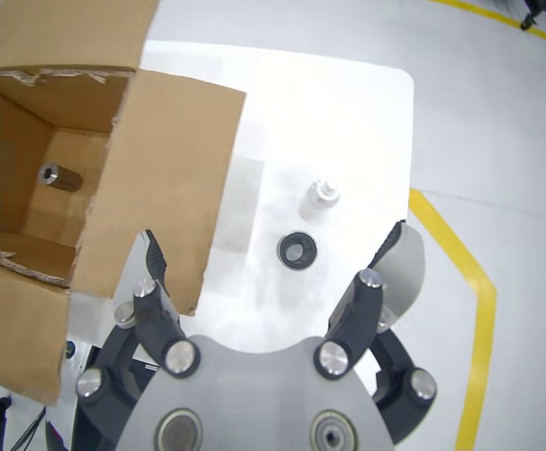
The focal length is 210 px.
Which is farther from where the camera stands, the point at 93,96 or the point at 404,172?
the point at 404,172

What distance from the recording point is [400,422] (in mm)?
55

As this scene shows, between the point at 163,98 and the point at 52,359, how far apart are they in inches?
10.83

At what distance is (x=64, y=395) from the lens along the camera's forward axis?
50.8cm

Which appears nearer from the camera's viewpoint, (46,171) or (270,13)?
(46,171)

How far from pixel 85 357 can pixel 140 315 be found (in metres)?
0.765

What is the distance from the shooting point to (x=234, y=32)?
119.7 cm

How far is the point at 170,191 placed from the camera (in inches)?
7.50

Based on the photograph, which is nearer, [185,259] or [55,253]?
[185,259]

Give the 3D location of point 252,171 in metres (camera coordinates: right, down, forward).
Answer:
(-0.022, -0.078, 0.352)

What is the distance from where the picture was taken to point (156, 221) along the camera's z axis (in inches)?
7.35

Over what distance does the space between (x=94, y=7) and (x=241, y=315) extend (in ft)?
1.463

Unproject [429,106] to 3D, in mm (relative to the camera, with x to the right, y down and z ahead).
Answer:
(885, -584, 1016)

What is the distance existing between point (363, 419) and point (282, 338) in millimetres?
296

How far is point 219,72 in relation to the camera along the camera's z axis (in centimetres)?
38.6

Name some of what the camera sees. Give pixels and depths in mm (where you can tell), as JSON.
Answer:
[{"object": "small white bottle", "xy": [318, 198], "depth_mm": 234}, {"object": "black ring", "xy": [297, 250]}, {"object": "box floor", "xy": [56, 212], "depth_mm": 350}]

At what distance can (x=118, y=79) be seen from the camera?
216 mm

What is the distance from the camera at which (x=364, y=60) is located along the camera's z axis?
1.097 m
